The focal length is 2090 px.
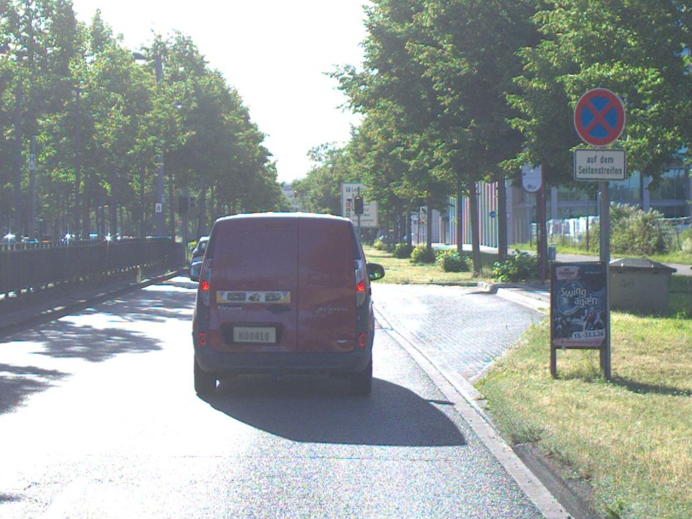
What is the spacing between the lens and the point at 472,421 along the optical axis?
57.8 ft

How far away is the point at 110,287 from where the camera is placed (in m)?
47.1

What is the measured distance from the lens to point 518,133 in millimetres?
53309

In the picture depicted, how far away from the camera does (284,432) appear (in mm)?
16466

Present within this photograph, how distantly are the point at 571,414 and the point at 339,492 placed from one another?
370 cm

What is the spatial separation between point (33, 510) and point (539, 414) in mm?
5293

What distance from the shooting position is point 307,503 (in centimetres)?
1234

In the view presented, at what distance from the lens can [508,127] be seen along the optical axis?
52530 mm

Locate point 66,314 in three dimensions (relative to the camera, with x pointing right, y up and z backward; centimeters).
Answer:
(-488, -95, -3639)

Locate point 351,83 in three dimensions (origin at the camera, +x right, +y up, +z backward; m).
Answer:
(0.19, 6.25, -74.74)

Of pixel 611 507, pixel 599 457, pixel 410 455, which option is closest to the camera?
pixel 611 507

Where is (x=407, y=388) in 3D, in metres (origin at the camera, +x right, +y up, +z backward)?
(0.61, -1.29, -21.01)

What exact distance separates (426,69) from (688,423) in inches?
1887

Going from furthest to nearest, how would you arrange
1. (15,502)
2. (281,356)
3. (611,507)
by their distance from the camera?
(281,356)
(15,502)
(611,507)

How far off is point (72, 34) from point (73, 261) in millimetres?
4847

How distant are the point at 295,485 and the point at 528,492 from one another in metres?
1.46

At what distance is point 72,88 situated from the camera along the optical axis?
43402mm

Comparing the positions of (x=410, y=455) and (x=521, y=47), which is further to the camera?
(x=521, y=47)

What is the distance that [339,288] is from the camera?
63.6ft

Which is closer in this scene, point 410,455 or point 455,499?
point 455,499

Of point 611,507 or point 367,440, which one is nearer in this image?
point 611,507

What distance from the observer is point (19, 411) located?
17.9m

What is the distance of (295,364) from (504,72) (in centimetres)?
3391
